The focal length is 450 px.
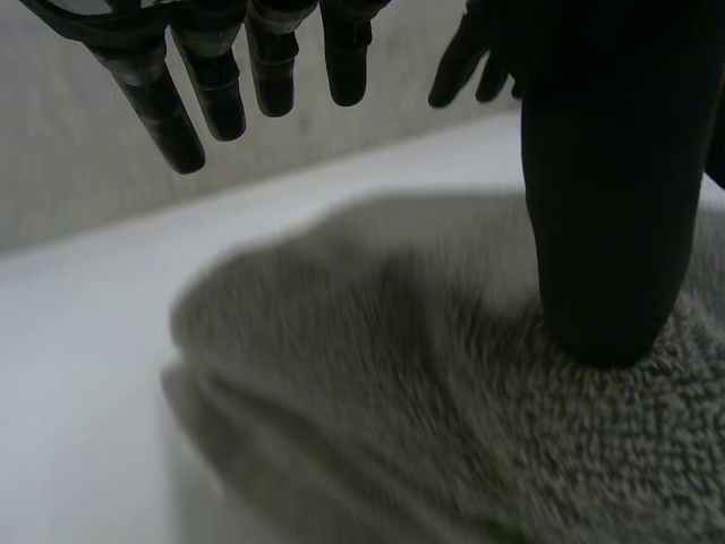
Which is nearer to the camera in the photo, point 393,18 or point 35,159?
point 35,159

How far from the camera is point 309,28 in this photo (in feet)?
2.179

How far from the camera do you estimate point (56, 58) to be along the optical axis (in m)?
0.530

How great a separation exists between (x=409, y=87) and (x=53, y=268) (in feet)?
1.988

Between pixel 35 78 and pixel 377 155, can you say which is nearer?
pixel 35 78

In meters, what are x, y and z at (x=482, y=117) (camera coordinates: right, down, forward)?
(0.237, -0.318, 0.889)

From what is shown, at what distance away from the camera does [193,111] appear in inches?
24.36

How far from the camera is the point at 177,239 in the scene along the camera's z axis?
0.494 m

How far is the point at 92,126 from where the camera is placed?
1.861 feet

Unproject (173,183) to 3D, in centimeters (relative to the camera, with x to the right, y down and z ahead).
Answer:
(-27.2, -13.3, 63.6)

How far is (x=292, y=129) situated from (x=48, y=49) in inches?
12.53

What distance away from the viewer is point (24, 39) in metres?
0.512

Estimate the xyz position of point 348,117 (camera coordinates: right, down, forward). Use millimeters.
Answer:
(-25, -263, 738)

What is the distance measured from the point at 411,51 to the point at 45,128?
56.0 cm

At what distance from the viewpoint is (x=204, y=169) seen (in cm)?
65.1

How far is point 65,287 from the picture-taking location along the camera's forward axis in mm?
417

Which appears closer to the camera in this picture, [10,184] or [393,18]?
[10,184]

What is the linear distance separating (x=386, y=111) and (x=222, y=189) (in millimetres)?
313

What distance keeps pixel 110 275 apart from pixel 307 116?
1.337 ft

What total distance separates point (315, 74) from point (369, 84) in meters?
0.098

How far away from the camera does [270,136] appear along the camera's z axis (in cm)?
68.4
